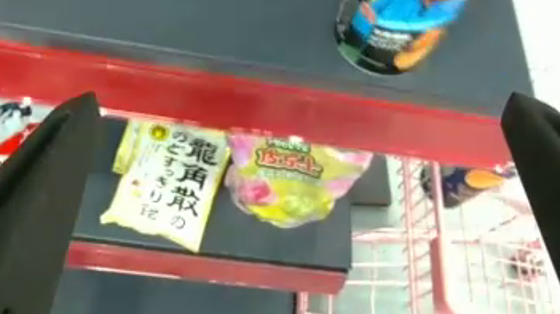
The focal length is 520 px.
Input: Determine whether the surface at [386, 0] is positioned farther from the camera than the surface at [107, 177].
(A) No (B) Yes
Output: (A) No
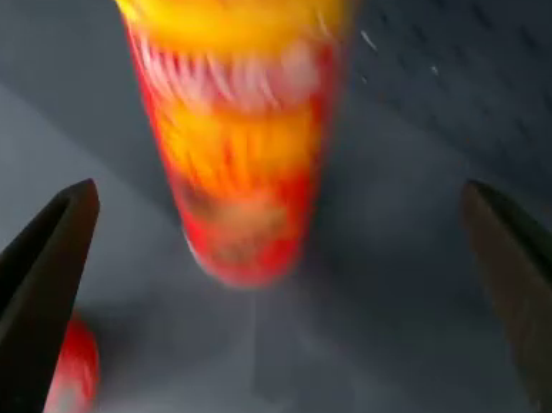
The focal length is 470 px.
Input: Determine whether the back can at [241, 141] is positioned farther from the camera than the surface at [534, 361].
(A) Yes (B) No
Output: (A) Yes
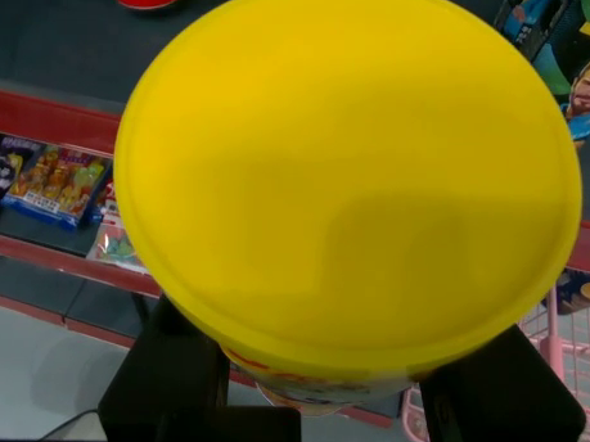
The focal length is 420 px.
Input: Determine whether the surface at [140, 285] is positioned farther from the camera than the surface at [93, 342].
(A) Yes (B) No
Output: (B) No
